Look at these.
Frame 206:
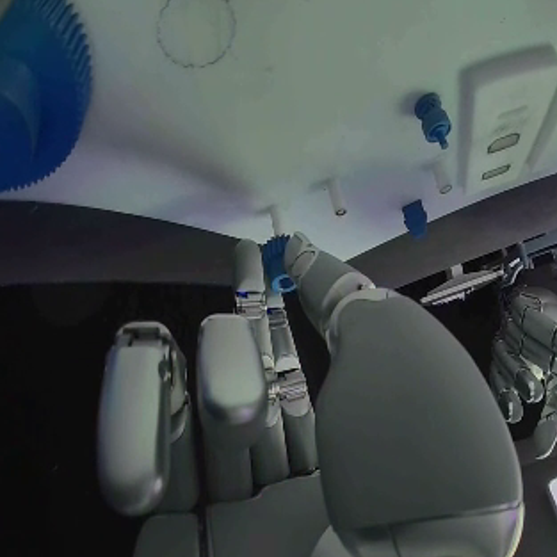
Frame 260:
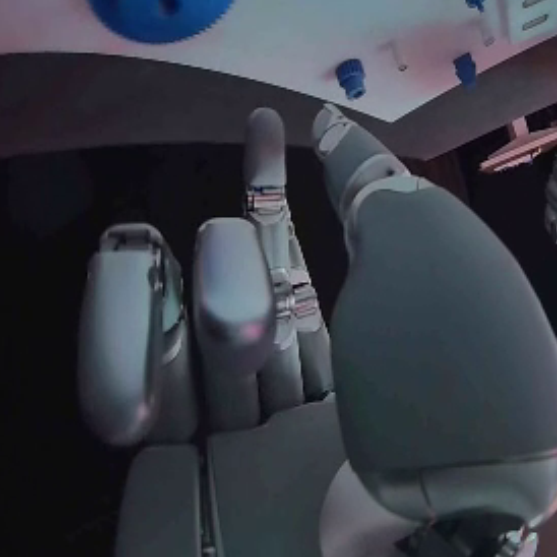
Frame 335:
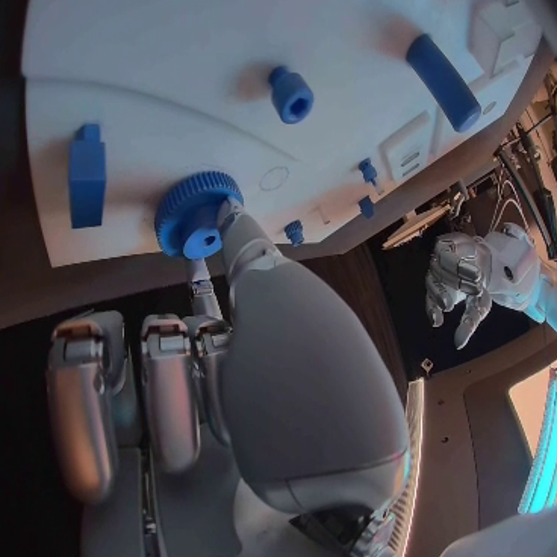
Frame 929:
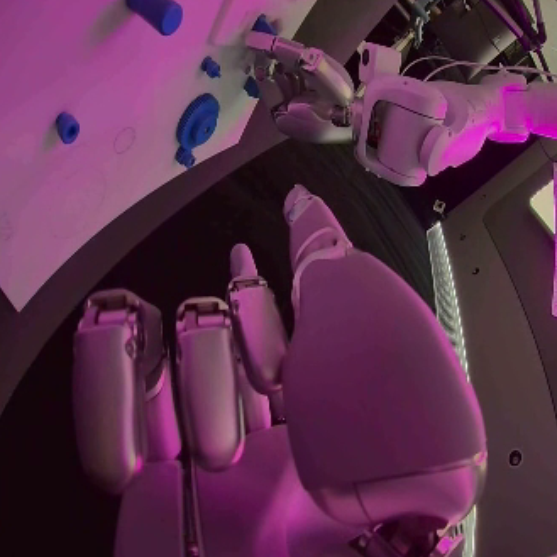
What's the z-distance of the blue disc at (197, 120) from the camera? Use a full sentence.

In this image, the depth of the blue disc at (197, 120) is roughly 23.3 centimeters.

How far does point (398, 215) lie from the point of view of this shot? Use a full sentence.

The image puts point (398, 215) at a depth of 208.7 centimeters.

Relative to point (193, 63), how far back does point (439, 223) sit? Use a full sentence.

Point (439, 223) is more remote from the camera than point (193, 63) by 215.8 centimeters.

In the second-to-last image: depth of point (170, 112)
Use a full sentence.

The range from the camera to point (170, 112) is 6.4 centimeters.

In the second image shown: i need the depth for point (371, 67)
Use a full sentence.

Point (371, 67) lies at roughly 18.8 centimeters from the camera.

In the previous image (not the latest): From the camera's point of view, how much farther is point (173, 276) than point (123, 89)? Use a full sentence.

Taking point (123, 89) as the reference, point (173, 276) is farther away by 18.2 centimeters.

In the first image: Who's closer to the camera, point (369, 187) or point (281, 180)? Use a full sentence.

In the depth comparison of point (369, 187) and point (281, 180), the closer one is point (281, 180).

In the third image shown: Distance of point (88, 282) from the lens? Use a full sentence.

Along the camera's viewing axis, point (88, 282) is 12.9 centimeters out.

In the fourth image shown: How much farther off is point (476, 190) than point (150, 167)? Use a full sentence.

Compared with point (150, 167), point (476, 190) is farther from the lens by 175.7 centimeters.

